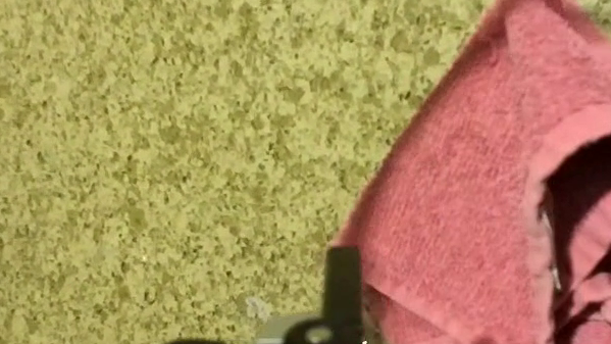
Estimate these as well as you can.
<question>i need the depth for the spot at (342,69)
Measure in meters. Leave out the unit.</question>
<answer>0.313</answer>
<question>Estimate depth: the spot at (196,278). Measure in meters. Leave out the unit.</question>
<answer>0.359</answer>
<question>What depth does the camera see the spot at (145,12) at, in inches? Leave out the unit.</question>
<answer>14.7</answer>
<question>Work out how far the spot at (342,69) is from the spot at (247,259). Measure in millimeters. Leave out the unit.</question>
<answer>97</answer>
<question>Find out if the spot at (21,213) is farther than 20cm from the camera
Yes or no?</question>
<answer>Yes.</answer>
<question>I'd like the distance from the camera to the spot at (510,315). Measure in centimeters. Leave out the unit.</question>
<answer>26.0</answer>
